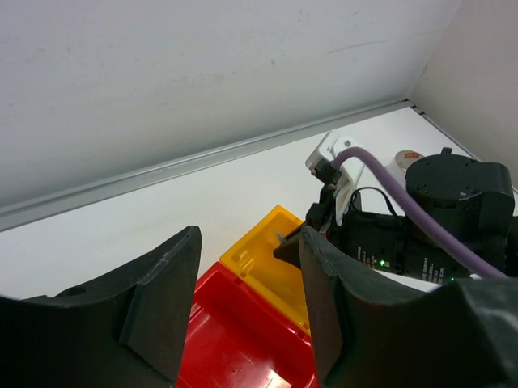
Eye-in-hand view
Input: How close are the fingertips to the yellow bin at pixel (273, 279), distance-wise?
Output: 12.2 inches.
